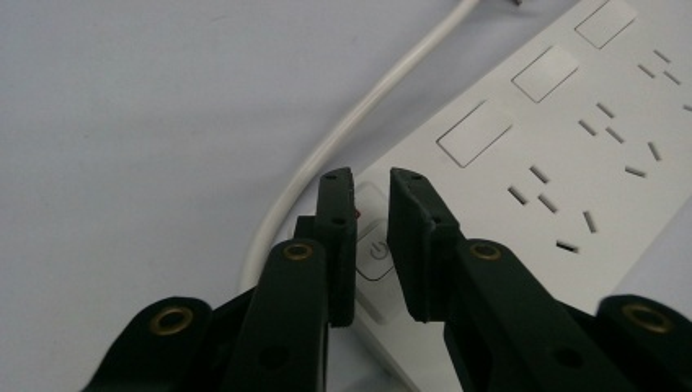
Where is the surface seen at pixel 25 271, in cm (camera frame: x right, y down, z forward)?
(-11.3, 2.7, 12.4)

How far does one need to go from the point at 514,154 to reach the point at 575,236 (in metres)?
0.034

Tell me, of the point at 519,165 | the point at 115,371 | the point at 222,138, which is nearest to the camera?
the point at 115,371

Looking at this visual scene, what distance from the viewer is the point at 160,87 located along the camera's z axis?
0.504ft

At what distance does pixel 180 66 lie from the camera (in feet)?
0.518

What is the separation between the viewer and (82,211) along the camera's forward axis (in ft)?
0.436

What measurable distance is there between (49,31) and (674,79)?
271 mm

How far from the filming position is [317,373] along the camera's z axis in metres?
0.048

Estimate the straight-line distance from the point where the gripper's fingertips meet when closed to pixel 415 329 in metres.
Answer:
0.036

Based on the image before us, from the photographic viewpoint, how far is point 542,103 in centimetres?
13.6

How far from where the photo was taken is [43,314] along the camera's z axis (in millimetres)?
120

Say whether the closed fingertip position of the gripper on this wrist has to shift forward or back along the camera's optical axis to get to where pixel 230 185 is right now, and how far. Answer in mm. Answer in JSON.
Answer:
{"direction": "forward", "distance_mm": 29}

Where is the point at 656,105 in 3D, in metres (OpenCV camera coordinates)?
(0.126, -0.036, 0.141)

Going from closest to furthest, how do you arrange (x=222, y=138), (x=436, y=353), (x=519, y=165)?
(x=436, y=353)
(x=519, y=165)
(x=222, y=138)

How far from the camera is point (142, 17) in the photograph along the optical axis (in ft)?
0.540

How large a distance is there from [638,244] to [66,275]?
0.202m

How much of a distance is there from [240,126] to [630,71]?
0.165m

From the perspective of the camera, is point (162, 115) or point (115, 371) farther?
point (162, 115)

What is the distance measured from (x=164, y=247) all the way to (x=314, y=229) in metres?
0.081

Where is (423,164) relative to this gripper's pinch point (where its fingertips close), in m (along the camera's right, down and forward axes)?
(0.017, -0.018, 0.011)

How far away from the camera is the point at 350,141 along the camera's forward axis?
153mm

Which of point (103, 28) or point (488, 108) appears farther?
point (103, 28)

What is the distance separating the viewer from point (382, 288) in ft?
0.352

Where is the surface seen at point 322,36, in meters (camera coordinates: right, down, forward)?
(-0.011, -0.077, 0.170)

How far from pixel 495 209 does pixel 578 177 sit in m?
0.036

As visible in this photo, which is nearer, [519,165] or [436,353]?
[436,353]

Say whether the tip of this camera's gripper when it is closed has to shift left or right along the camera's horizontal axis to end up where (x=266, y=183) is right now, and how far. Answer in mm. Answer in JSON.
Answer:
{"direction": "left", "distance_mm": 42}
